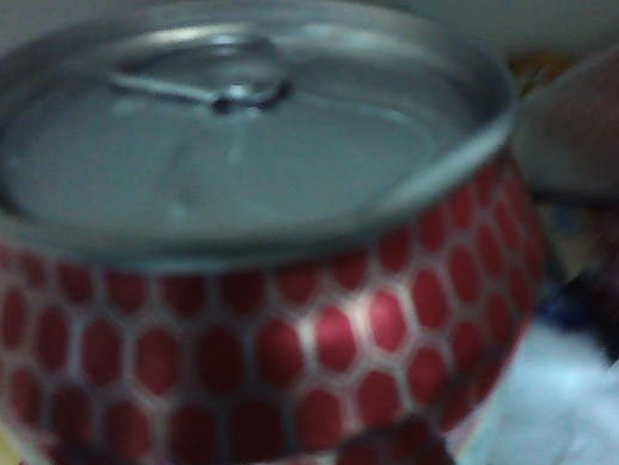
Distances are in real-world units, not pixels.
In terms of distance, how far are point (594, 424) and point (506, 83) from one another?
0.939 ft

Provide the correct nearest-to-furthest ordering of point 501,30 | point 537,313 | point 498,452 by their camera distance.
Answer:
point 498,452 < point 537,313 < point 501,30

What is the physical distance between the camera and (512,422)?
0.306 m

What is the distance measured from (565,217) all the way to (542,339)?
0.420 feet

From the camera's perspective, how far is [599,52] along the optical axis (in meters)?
0.436

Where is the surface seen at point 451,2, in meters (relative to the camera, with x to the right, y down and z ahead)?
(0.125, -0.202, 0.477)

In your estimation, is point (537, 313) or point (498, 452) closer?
point (498, 452)

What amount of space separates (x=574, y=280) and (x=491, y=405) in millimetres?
117

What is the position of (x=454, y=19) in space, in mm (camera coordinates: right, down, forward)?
(130, -191, 485)

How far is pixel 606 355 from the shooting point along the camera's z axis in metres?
0.331

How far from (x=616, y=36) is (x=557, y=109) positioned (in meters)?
0.070

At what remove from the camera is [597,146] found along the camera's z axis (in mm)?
443

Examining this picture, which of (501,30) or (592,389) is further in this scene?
(501,30)

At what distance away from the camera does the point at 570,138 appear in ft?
1.477

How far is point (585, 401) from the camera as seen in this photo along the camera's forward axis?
30.6cm

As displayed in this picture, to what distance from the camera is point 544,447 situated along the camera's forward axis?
0.289m

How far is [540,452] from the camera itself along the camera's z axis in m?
0.288

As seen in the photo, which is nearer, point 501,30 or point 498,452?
point 498,452

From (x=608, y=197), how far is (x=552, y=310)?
5.87 inches

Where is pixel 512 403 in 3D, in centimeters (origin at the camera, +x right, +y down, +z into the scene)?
(12.2, 10.3, 31.5)

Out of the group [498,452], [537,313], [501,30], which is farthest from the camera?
[501,30]

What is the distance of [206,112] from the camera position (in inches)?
10.13
